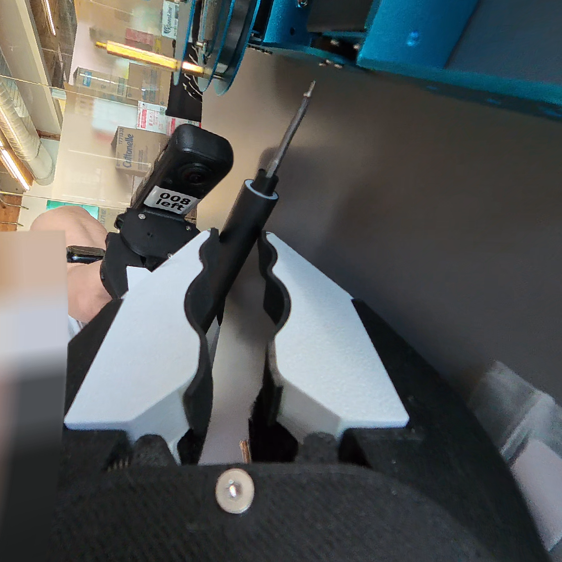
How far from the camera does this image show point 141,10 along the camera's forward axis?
2.69 meters

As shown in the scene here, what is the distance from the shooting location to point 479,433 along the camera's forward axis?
0.07 m

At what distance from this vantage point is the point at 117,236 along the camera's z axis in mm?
225

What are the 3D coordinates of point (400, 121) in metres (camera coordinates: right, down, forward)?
(0.037, -0.051, 0.107)

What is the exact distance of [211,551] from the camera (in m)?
0.05

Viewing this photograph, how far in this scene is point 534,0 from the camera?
0.242ft

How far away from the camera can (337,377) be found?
2.98 inches

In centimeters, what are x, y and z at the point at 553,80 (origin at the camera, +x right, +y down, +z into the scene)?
(5.4, -4.0, 7.1)

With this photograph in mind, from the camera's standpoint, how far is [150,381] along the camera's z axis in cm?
7.0

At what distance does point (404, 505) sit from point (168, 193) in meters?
0.23

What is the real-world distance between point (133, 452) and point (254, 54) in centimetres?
27.2

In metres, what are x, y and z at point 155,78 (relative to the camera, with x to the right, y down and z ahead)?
(-1.100, -1.765, 2.628)

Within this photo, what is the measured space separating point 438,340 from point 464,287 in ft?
0.05

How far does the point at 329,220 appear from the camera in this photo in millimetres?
139

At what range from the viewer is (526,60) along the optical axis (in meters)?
0.07
